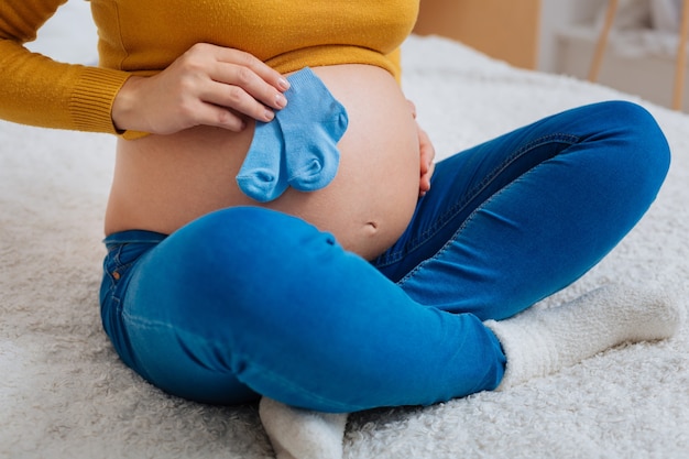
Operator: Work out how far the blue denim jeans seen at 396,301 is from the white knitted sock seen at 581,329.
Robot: 0.9 ft
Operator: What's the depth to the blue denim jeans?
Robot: 3.9 ft
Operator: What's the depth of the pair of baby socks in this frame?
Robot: 4.3 ft
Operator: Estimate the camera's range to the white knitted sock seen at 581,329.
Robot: 4.4 ft
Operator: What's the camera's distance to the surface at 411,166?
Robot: 4.7 ft
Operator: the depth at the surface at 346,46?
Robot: 4.6 ft
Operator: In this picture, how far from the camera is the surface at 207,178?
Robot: 4.3 ft
